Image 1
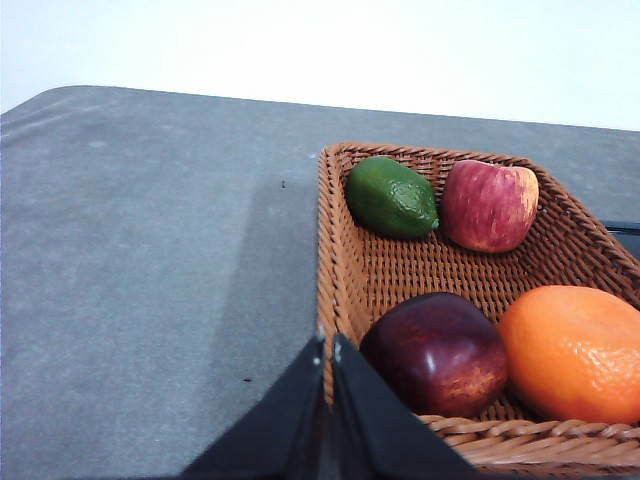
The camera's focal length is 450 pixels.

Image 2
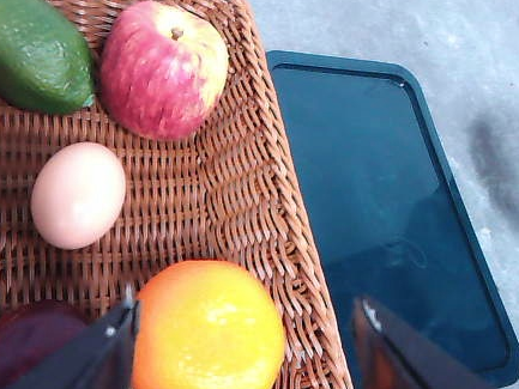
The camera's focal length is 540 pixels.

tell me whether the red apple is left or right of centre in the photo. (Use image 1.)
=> Right.
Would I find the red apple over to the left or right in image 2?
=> Left.
